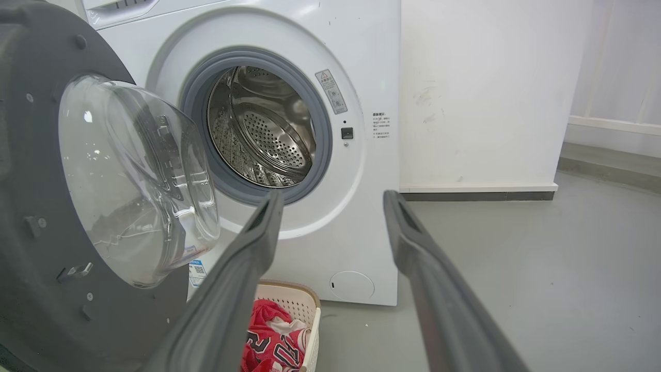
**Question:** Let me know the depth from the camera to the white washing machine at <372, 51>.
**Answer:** 41 centimetres.

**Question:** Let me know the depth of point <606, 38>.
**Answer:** 104 centimetres.

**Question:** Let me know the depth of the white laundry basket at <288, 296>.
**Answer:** 61 centimetres.

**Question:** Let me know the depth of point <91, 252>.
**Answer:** 22 centimetres.

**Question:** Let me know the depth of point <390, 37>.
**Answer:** 40 centimetres.

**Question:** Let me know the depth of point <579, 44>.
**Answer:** 80 centimetres.

